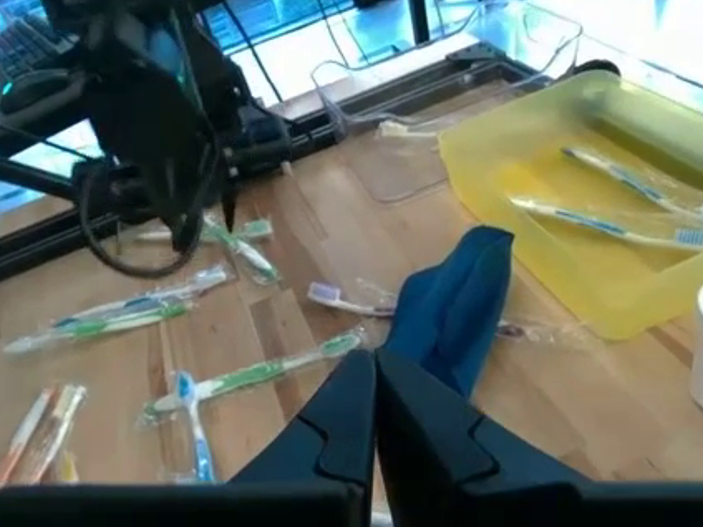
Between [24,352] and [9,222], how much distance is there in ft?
0.92

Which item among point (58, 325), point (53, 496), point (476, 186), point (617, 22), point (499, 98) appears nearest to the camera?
point (53, 496)

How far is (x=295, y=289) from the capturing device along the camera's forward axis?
0.51 m

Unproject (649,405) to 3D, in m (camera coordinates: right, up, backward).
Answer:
(0.191, -0.092, -0.350)

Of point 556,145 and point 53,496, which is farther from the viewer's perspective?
point 556,145

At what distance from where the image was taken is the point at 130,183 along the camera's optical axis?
0.42m

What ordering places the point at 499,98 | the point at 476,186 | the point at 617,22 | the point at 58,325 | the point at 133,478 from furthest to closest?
the point at 617,22
the point at 499,98
the point at 58,325
the point at 476,186
the point at 133,478

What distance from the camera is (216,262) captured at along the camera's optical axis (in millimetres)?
562

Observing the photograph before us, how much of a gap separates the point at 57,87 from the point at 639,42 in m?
2.48

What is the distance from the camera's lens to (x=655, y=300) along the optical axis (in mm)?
368

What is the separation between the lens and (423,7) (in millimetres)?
2743

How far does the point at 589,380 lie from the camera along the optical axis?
37.2 centimetres

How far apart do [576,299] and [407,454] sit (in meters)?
0.36

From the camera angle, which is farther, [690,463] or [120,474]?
[120,474]

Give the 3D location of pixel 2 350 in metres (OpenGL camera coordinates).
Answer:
(-0.360, -0.090, -0.534)

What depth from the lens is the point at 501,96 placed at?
68.1 cm

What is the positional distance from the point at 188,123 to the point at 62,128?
27.87 inches

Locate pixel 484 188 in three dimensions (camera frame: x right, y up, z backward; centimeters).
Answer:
(11.7, 6.6, -47.9)

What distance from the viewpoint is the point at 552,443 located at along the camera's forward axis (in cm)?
34.5

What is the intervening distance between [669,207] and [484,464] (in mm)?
485

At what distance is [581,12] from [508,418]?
306.0 centimetres

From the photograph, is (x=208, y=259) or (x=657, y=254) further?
(x=208, y=259)

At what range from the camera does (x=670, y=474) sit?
0.32 metres
